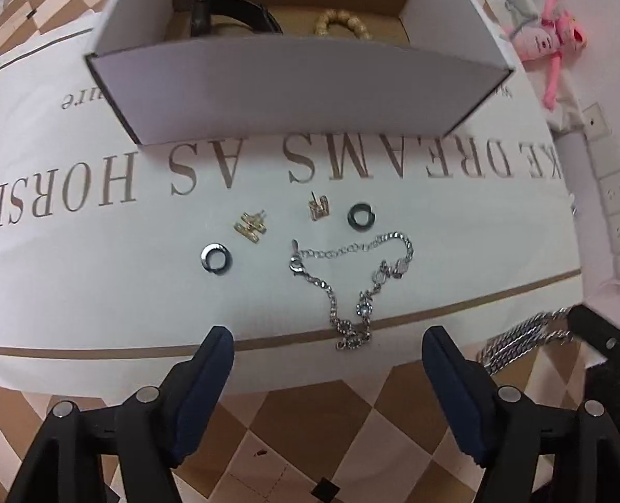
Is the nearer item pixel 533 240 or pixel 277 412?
pixel 277 412

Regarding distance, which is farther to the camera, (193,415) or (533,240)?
(533,240)

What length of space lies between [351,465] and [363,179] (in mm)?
147

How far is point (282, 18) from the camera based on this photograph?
17.2cm

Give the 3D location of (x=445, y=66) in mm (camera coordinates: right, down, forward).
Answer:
(55, -77, 107)

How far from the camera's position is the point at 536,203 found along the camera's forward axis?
0.586ft

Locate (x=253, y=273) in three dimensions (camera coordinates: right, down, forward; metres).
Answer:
(-0.026, 0.010, 0.144)

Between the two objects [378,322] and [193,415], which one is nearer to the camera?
[193,415]

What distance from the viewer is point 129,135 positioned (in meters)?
0.135

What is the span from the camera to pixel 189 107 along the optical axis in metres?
0.123

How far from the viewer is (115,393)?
12.2 cm

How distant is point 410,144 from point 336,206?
6.1 centimetres

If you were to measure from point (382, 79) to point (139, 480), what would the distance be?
153 millimetres

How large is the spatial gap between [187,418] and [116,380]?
0.083m

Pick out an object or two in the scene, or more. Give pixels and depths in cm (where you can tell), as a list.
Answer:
- open white cardboard box (293,100): 13.1 cm
- beaded bracelet (343,19)
- black band (241,12)
- printed tablecloth (38,287)
- thin silver bracelet (355,280)

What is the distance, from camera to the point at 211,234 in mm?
144

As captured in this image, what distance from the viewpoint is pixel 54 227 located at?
5.16 inches

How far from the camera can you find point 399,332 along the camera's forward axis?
14.8cm
